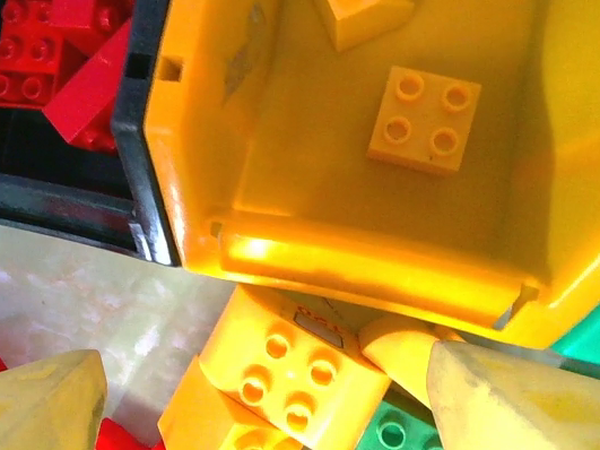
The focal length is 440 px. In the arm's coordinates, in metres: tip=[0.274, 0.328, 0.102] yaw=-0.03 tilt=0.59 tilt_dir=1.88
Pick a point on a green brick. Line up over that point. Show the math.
Green brick: at (401, 436)
Spot straight below the gripper: (299, 325)
Offset right in the image: about 0.031 m
Offset up in the image: about -0.040 m
Image right, in the arm's axes = (cos(yaw), sin(yaw)) = (cos(-0.03), sin(-0.03)) = (1.000, -0.030)
Image up, in the arm's axes = (-sin(yaw), cos(yaw)) = (0.030, 1.000)
Move = offset right * image right + offset up * image up = 0.031 * (1.000, -0.030) + (-0.040) * (0.030, 1.000) = (0.030, -0.041) m
Target = tip + move = (0.274, 0.328) + (0.030, -0.041) = (0.304, 0.287) m
Length of the move = sqrt(0.030^2 + (-0.041)^2) = 0.051 m
Lined up to begin with (within 0.02 m)? 0.051 >= 0.02, so no
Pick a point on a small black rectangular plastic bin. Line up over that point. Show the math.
Small black rectangular plastic bin: at (112, 202)
Spot straight below the gripper: (299, 325)
Offset right in the image: about -0.061 m
Offset up in the image: about 0.042 m
Image right, in the arm's axes = (cos(yaw), sin(yaw)) = (cos(-0.03), sin(-0.03)) = (1.000, -0.030)
Image up, in the arm's axes = (-sin(yaw), cos(yaw)) = (0.030, 1.000)
Move = offset right * image right + offset up * image up = -0.061 * (1.000, -0.030) + 0.042 * (0.030, 1.000) = (-0.060, 0.044) m
Target = tip + move = (0.274, 0.328) + (-0.060, 0.044) = (0.214, 0.372) m
Length of the move = sqrt((-0.060)^2 + 0.044^2) = 0.074 m
Lined up to begin with (within 0.02 m)? 0.074 >= 0.02, so no
